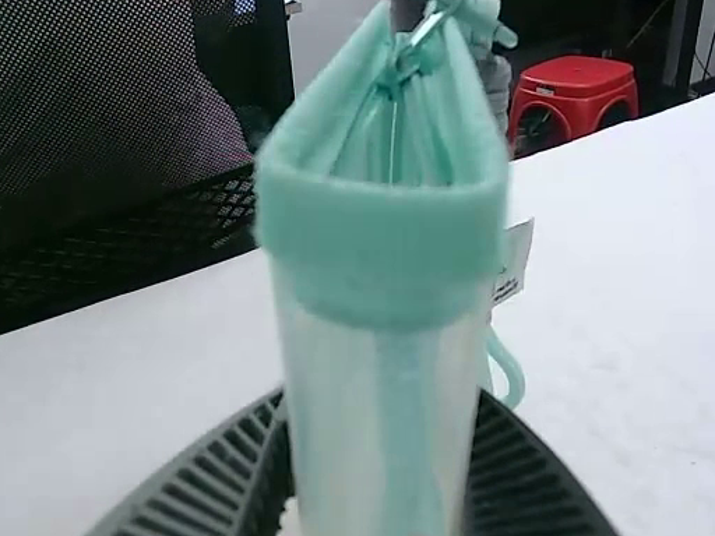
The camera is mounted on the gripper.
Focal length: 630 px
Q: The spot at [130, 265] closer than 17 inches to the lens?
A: No
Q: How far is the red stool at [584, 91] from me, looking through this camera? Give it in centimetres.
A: 181.7
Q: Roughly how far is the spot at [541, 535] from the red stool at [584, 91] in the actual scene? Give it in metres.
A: 1.913
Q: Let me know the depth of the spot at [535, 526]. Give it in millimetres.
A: 89
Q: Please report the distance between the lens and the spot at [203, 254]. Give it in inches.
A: 28.6
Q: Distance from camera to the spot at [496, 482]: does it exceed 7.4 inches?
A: No
